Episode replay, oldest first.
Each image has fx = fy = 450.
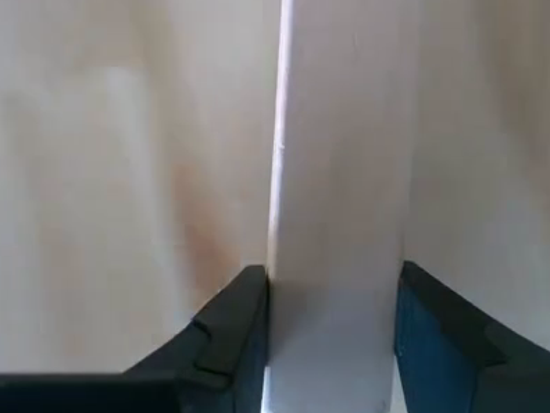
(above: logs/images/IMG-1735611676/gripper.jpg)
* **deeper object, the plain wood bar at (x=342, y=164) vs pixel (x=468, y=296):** pixel (x=468, y=296)
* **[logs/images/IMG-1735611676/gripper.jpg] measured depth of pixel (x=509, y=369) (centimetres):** 6
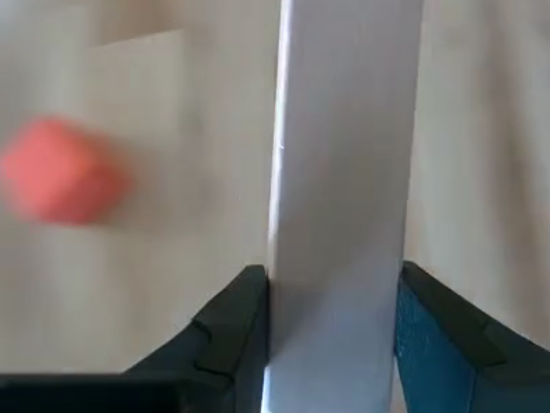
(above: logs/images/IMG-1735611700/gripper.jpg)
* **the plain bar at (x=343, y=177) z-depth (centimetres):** 10
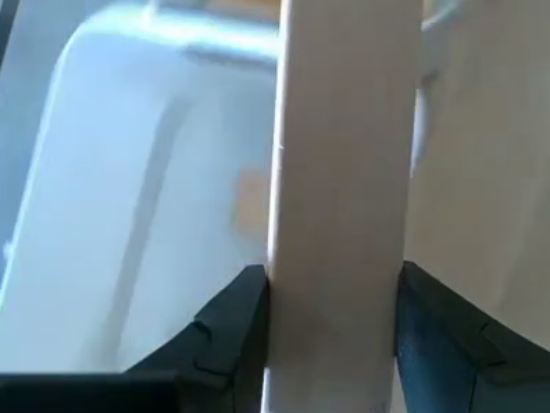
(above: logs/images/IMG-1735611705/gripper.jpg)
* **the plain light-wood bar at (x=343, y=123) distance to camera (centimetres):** 9
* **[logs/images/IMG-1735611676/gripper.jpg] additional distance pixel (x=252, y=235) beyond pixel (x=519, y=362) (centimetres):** 7
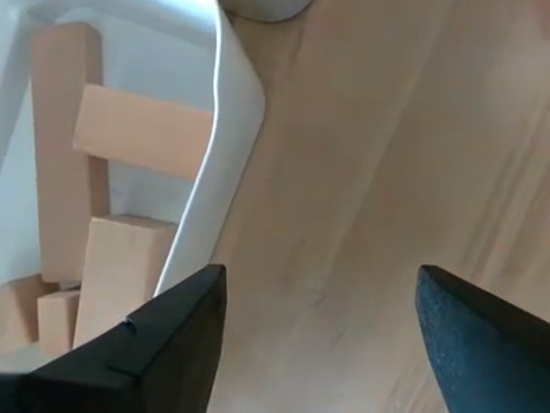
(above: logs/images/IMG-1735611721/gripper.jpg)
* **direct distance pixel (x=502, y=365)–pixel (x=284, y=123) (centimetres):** 15
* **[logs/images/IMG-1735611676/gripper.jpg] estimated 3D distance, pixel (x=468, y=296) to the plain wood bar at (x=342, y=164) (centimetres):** 7
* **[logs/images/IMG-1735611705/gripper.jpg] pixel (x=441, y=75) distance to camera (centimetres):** 21
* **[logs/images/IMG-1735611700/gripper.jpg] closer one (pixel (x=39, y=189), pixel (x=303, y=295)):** pixel (x=303, y=295)
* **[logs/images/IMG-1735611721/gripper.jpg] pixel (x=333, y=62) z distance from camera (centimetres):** 20
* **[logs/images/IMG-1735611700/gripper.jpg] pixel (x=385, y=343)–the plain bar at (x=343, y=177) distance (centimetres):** 4
